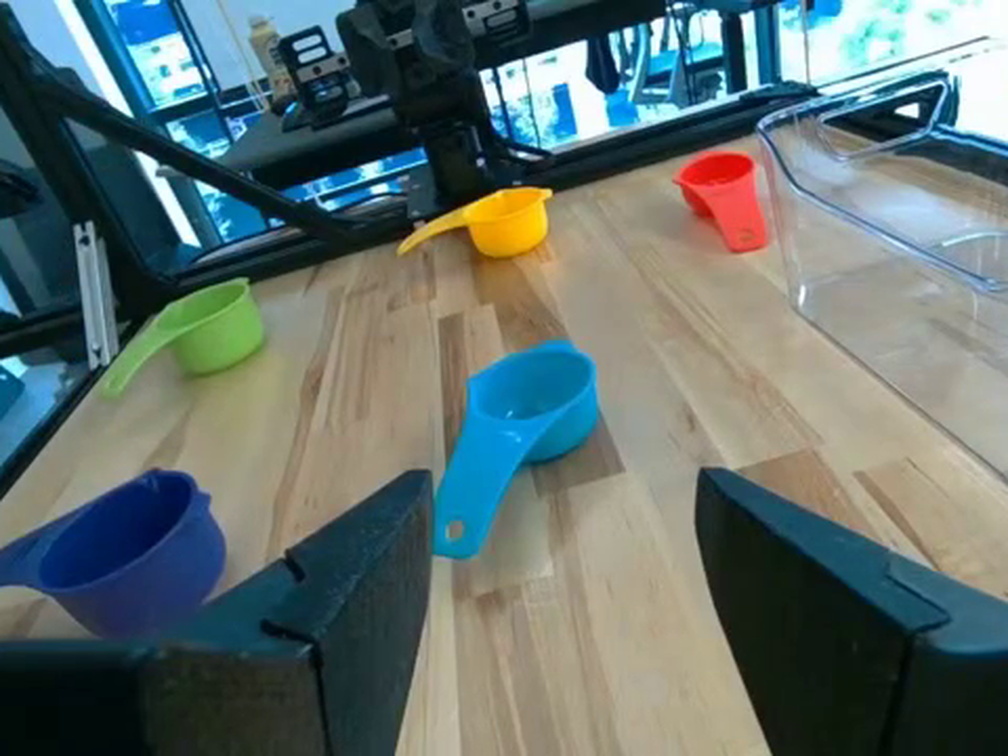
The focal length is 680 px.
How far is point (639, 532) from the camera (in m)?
0.29
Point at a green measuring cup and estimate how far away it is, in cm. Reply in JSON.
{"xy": [208, 324], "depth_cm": 53.3}
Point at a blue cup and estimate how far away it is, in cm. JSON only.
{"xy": [502, 423], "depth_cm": 32.5}
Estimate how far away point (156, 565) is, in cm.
29.3
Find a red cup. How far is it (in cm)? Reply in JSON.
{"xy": [717, 177], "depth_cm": 56.8}
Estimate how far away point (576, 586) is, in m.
0.28
